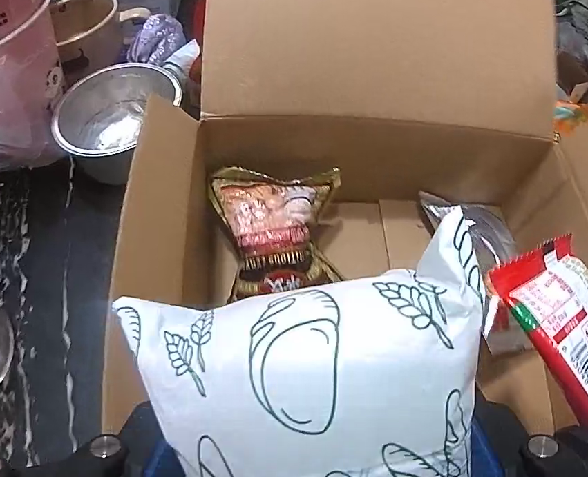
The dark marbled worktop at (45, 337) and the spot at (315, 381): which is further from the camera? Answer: the dark marbled worktop at (45, 337)
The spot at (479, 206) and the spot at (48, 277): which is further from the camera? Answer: the spot at (479, 206)
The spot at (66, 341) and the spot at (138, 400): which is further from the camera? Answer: the spot at (66, 341)
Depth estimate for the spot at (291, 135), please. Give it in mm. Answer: 238 millimeters
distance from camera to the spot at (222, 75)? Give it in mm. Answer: 215 millimeters
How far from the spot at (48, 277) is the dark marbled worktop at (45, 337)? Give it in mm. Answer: 43 millimeters
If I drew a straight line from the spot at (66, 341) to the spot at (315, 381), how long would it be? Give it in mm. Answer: 230 millimeters
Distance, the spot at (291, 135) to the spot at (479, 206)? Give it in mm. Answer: 164 millimeters
